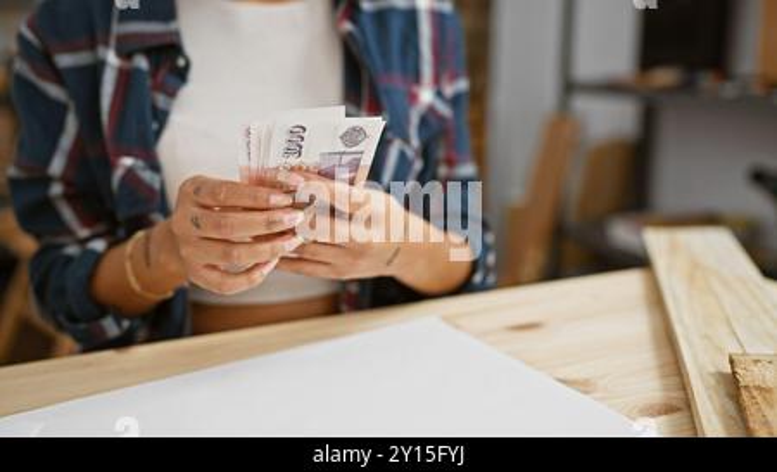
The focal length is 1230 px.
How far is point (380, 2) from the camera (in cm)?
129.7
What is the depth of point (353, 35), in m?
1.241
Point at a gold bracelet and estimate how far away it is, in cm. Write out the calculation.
Pixel: (132, 272)
Edges: (128, 242), (151, 299)
Span in the image = sqrt((151 - 128)^2 + (299 - 242)^2) = 61 px
True span ≈ 5.7 cm
Depth = focal length * true span / span in the image = 1230 * 5.7 / 61 = 114.9 cm
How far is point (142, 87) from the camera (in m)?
1.173
